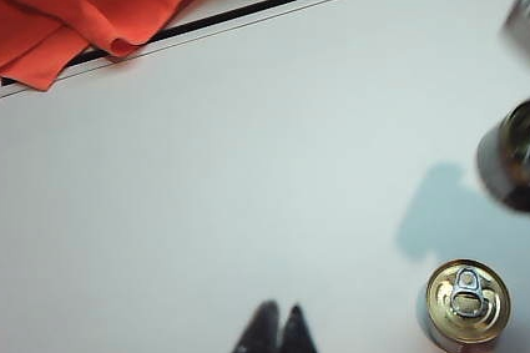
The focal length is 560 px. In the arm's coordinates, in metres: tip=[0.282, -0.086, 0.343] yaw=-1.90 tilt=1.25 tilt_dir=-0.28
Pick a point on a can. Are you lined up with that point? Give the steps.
Can: at (469, 303)
Going straight down, the gripper lands: below the picture
Error right in the picture ≈ 0.056 m
Error up in the picture ≈ 0.104 m
Picture right, in the arm's axes = (cos(yaw), sin(yaw)) = (cos(-1.90), sin(-1.90)) = (-0.323, -0.946)
Picture up, in the arm's axes = (-sin(yaw), cos(yaw)) = (0.946, -0.323)
Move = error right × picture right + error up × picture up = 0.056 × (-0.323, -0.946) + 0.104 × (0.946, -0.323) = (0.080, -0.087) m
Target = tip + move = (0.282, -0.086) + (0.080, -0.087) = (0.362, -0.173) m
Length of the move = √(0.080² + (-0.087)²) = 0.118 m
Lined up (within 0.02 m)? 0.118 ≥ 0.02, so no
